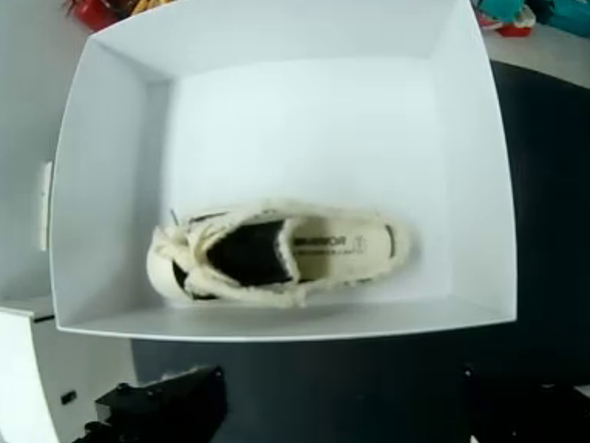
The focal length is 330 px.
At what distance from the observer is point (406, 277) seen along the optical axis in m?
0.323

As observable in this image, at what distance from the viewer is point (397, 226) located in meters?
0.293

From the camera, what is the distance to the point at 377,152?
0.342m

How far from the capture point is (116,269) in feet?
1.085

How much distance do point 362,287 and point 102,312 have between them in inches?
11.05

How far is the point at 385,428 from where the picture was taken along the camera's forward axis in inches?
12.15

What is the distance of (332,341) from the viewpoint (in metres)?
0.328

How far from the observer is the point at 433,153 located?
33.4 cm

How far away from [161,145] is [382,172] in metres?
0.266

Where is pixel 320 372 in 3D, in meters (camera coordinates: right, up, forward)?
(0.025, -0.163, 0.326)

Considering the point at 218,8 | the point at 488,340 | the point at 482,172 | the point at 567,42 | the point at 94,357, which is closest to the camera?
the point at 482,172

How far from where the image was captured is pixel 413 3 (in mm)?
252

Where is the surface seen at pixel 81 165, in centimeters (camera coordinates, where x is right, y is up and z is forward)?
(-21.9, 6.2, 27.8)

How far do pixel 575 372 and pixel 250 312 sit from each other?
1.395 ft

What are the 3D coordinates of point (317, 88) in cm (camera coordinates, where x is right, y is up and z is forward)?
(2.2, 15.5, 35.9)

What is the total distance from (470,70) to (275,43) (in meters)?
0.212

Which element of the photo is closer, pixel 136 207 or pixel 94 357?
pixel 136 207

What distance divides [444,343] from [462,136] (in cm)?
22.0

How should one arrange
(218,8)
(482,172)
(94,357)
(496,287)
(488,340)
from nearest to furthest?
(496,287)
(482,172)
(218,8)
(488,340)
(94,357)

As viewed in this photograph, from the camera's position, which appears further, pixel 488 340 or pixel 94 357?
pixel 94 357

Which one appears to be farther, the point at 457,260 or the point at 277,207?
the point at 457,260

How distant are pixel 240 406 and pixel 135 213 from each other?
0.262 metres

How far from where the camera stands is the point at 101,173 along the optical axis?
0.311 meters
